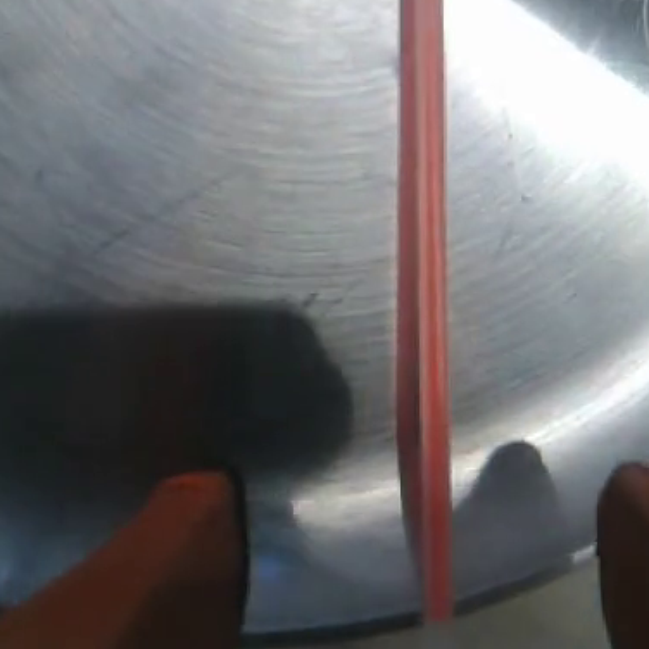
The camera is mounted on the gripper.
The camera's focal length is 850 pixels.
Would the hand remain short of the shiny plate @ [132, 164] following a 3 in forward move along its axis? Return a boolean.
false

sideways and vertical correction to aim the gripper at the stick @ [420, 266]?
0.1 in left and 1.0 in up.

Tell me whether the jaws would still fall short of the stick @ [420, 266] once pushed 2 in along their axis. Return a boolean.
false

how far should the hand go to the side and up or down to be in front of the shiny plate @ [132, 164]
Correction is 1.9 in left and 1.7 in up.

